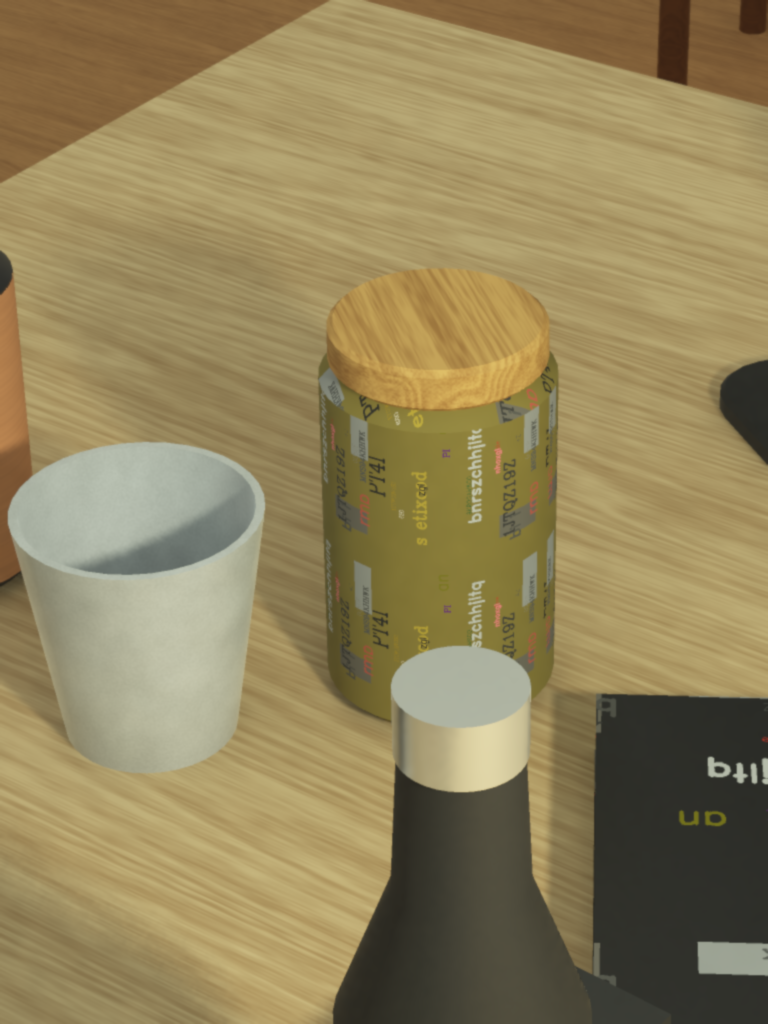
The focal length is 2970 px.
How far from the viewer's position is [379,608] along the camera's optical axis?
3.218ft

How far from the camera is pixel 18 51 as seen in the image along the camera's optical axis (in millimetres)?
3053

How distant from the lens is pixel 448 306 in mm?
966

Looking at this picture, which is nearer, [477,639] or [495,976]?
[495,976]

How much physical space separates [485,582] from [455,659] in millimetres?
328

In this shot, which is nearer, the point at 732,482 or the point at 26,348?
the point at 732,482

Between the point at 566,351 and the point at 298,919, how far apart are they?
372mm

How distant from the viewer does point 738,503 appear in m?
1.126

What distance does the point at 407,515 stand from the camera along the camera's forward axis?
3.137 feet

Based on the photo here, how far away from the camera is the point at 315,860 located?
0.951m

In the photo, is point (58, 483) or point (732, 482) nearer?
point (58, 483)

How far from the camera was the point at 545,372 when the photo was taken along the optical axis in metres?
0.962

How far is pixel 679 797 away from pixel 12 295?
0.298 metres

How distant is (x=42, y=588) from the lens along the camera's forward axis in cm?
95.3

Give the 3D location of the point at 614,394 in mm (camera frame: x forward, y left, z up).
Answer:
(1197, -93, 47)

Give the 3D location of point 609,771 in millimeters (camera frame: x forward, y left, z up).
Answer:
(948, -72, -83)

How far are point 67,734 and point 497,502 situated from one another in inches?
6.79
